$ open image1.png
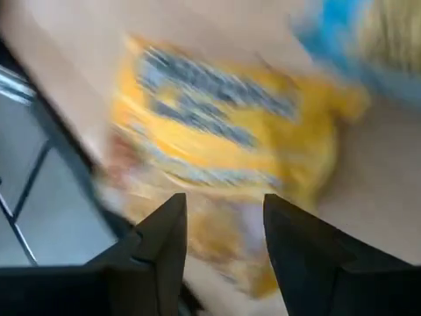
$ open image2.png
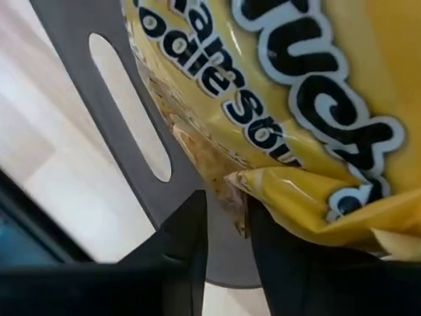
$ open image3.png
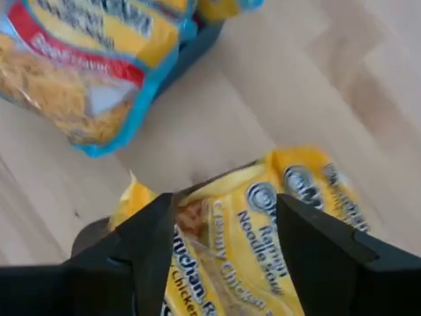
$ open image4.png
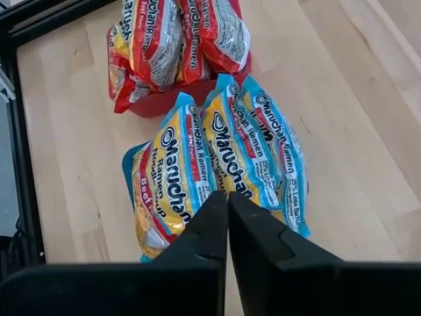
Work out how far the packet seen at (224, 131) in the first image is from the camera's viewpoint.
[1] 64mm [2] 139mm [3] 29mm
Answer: 2
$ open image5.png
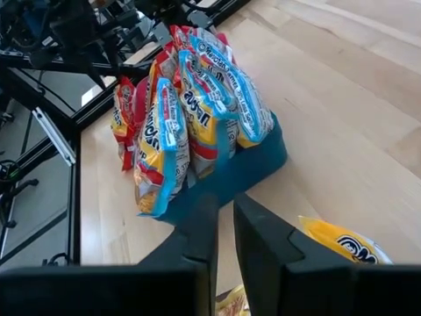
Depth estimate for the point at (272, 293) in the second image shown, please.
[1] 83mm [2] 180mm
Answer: 1
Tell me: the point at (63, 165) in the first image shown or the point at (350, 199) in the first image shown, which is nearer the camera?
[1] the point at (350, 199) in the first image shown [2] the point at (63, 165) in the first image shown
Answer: 1
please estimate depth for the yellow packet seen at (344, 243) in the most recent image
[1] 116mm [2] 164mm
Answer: 2
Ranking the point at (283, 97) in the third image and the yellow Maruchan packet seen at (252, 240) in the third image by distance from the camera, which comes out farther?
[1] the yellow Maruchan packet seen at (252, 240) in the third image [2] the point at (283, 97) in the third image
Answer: 2
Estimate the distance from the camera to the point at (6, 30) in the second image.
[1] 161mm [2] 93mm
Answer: 1
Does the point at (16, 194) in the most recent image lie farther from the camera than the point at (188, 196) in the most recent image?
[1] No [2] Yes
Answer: 2
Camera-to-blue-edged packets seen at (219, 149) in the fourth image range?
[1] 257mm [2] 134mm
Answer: 1
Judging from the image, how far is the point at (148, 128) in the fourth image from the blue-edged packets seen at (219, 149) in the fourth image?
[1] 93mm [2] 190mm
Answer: 2
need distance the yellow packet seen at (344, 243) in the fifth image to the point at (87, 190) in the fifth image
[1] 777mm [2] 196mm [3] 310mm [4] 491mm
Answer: 4
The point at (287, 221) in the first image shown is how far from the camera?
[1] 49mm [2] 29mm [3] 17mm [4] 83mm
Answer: 4
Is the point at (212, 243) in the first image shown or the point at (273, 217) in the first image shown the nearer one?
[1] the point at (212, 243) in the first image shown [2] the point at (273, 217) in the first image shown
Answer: 2
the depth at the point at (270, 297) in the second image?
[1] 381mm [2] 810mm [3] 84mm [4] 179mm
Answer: 3
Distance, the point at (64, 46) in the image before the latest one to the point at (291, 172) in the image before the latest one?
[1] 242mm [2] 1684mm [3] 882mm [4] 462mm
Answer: 4
